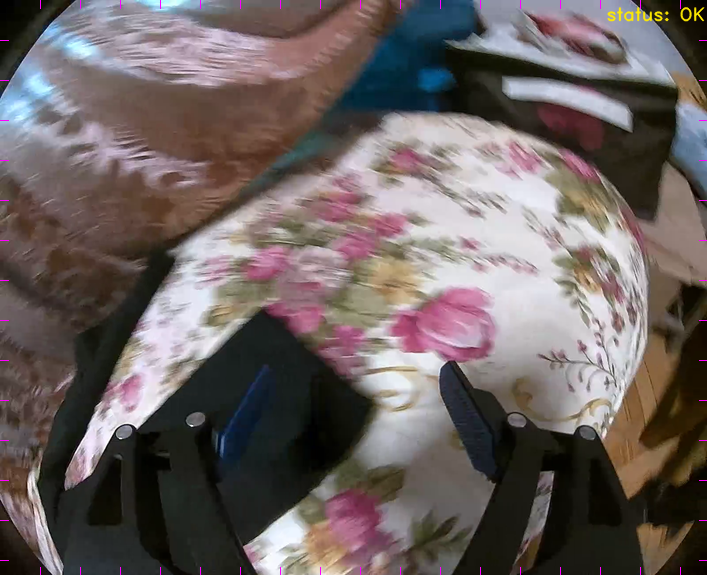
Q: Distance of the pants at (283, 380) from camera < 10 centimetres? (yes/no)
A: No
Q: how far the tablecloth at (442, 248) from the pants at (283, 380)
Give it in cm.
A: 16.5 centimetres
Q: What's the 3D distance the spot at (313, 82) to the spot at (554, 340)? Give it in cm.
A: 35.1 centimetres
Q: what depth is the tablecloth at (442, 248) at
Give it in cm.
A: 21.6 centimetres
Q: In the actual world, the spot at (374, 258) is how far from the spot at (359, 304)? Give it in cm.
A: 4.8 centimetres
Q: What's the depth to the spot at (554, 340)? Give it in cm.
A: 14.4 centimetres
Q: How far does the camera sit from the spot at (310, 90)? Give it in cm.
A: 25.5 centimetres
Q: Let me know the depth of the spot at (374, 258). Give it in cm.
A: 23.8 centimetres
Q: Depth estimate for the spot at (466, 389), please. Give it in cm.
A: 9.0 centimetres
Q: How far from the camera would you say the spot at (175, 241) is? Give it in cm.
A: 41.6 centimetres
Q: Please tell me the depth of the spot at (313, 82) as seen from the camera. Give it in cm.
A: 24.6 centimetres
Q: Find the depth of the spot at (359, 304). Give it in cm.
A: 21.6 centimetres
